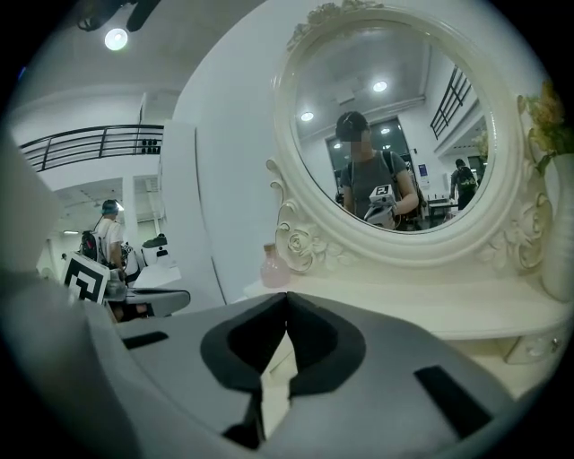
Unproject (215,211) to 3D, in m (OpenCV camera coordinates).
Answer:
(-0.407, -0.097, 0.726)

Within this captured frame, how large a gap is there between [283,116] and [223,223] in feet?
1.882

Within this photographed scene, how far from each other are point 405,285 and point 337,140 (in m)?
0.334

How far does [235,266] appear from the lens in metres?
0.680

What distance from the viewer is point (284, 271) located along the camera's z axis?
323mm

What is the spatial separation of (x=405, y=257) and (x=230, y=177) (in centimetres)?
66.5

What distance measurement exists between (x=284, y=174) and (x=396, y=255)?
285 mm

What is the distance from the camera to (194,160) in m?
0.832

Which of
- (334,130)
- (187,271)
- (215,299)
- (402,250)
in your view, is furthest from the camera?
(215,299)

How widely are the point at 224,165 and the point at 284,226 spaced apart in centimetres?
48.4

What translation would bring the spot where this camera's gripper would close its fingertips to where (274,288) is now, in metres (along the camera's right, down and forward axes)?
(-0.020, 0.093, 0.204)

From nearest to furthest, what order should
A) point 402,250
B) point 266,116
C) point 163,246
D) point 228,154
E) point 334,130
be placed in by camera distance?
1. point 402,250
2. point 334,130
3. point 266,116
4. point 228,154
5. point 163,246

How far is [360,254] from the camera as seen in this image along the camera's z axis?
0.806 feet

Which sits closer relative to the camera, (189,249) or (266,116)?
(266,116)

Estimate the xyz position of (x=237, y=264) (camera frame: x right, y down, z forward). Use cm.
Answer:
(-25.2, 18.7, 66.0)

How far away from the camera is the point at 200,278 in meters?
0.824

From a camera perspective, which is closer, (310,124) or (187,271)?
(310,124)

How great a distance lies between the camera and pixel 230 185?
581 mm

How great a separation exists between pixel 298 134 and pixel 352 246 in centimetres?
29.6

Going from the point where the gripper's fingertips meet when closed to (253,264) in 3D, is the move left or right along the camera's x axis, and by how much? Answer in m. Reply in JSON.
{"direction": "left", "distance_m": 0.135}

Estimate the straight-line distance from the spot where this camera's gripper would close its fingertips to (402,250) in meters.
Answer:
0.218

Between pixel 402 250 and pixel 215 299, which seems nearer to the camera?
pixel 402 250

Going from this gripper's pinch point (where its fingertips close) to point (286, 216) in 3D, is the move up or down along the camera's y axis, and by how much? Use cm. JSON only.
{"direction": "up", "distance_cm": 8.2}

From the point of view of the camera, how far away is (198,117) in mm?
796

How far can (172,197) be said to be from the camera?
2.400 ft

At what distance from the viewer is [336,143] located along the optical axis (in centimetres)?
26.9

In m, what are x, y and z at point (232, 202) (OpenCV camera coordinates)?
(-0.244, -0.117, 0.587)
